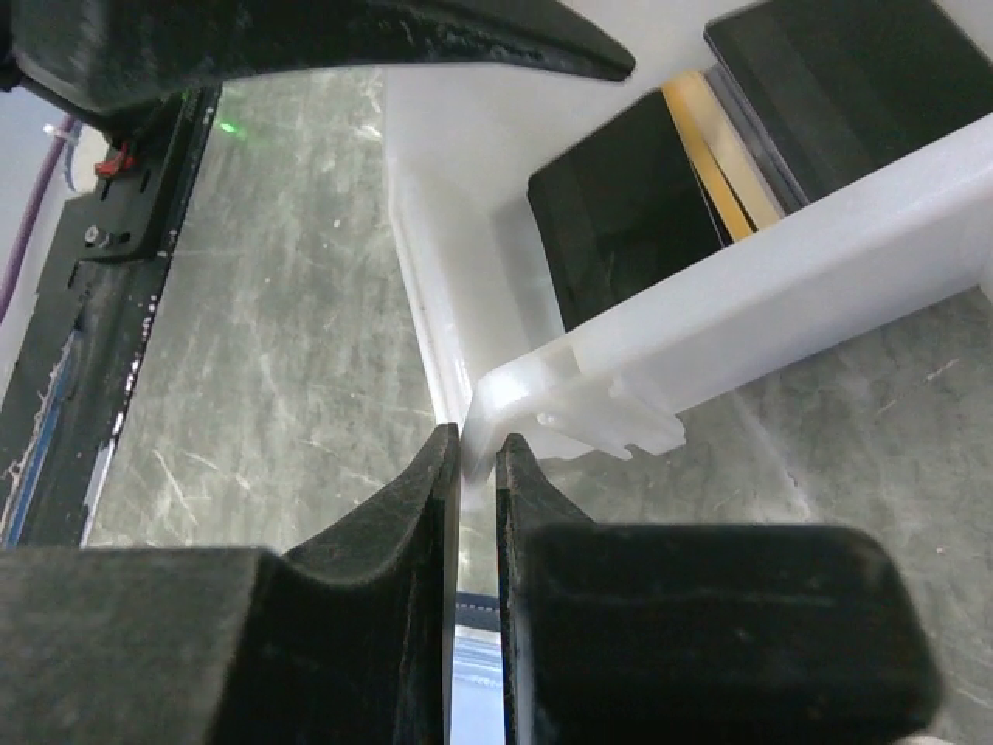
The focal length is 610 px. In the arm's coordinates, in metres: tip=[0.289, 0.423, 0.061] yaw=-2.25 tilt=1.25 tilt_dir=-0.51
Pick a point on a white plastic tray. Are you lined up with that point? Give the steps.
White plastic tray: pixel (897, 241)
Going straight down, the gripper lands at: (569, 466)
Offset right in the image ~ 0.086 m
Offset up in the image ~ 0.019 m
Image right, in the arm's axes = (cos(yaw), sin(yaw)) = (cos(-2.25), sin(-2.25)) = (-0.628, -0.778)
Image up, in the arm's axes = (-sin(yaw), cos(yaw)) = (0.778, -0.628)
Move = offset right * image right + offset up * image up = 0.086 * (-0.628, -0.778) + 0.019 * (0.778, -0.628) = (-0.039, -0.079) m
New position = tip + move = (0.289, 0.423) + (-0.039, -0.079) = (0.250, 0.344) m
Length of the move = sqrt((-0.039)**2 + (-0.079)**2) = 0.088 m
Lined up (within 0.02 m)? 0.088 >= 0.02, so no
